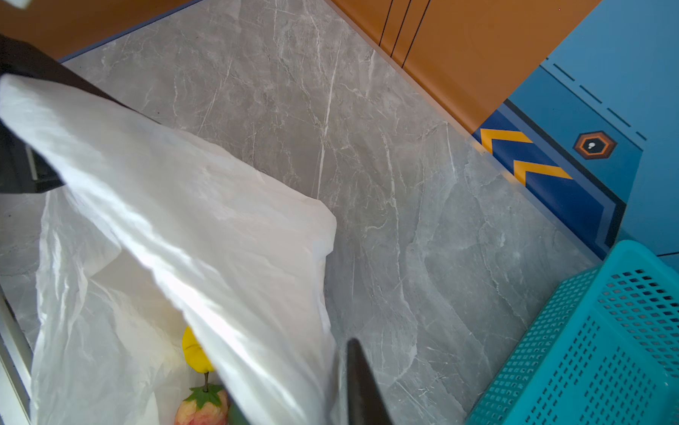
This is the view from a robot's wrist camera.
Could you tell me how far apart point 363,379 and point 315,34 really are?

Around 0.609 metres.

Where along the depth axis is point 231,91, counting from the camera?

Around 0.464 metres.

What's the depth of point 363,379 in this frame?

Around 0.073 metres.

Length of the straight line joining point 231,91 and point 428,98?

Around 0.382 metres.

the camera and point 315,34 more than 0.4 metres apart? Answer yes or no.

Yes.

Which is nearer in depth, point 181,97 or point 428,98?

Point 181,97.

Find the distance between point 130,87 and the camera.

Around 0.442 metres.

